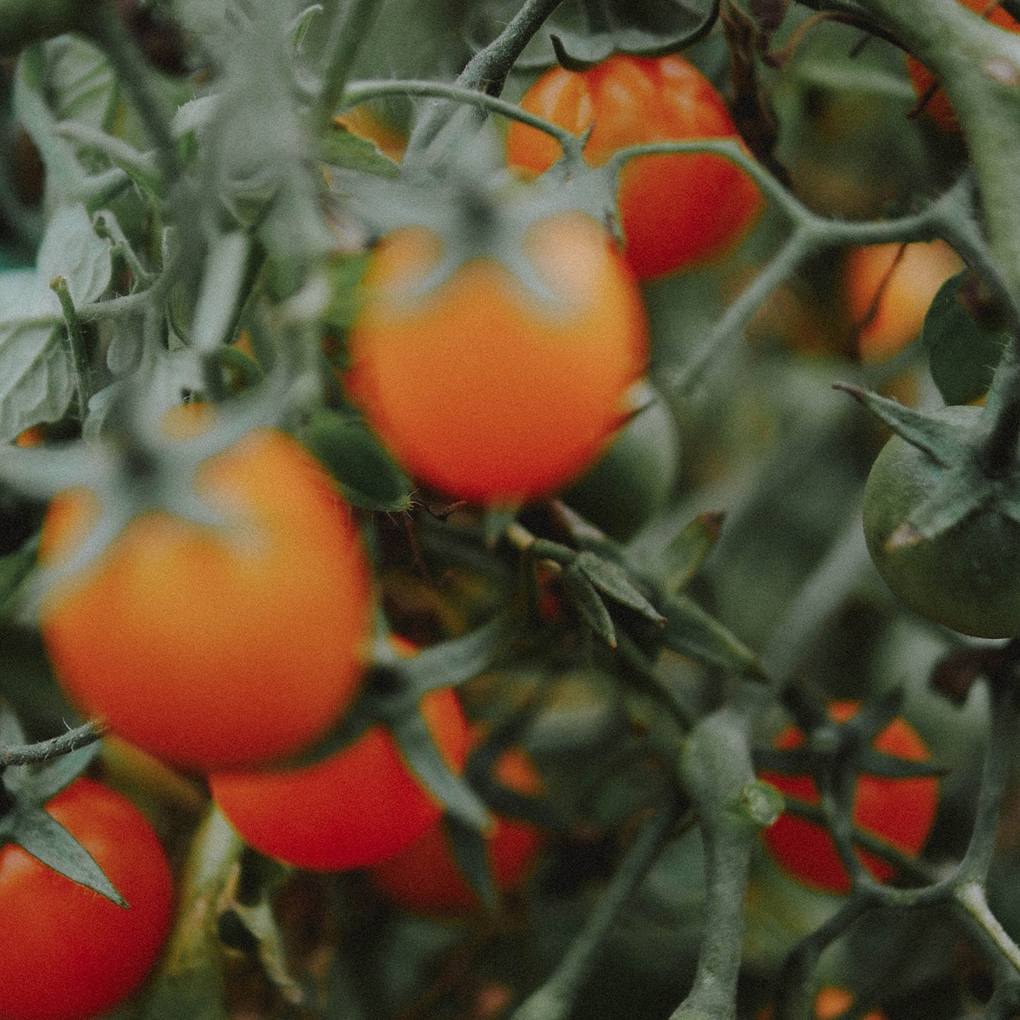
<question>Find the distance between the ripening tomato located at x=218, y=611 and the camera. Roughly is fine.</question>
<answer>It's 17 centimeters away.</answer>
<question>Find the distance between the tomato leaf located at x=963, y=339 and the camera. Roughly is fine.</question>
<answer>It's 24 centimeters away.</answer>
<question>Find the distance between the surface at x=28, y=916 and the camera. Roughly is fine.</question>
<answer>It's 25 centimeters away.</answer>
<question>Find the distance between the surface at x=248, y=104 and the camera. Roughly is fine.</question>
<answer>It's 18 centimeters away.</answer>
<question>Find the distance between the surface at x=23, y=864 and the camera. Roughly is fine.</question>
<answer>It's 25 centimeters away.</answer>
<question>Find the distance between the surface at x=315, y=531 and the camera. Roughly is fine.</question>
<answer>It's 17 centimeters away.</answer>
